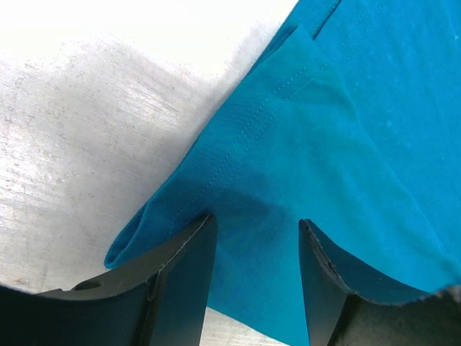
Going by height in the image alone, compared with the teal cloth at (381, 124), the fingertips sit lower.
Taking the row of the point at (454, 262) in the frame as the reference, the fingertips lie above it.
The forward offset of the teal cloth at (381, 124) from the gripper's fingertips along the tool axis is 2.6 inches.
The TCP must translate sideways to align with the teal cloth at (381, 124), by 2.7 inches to the right.
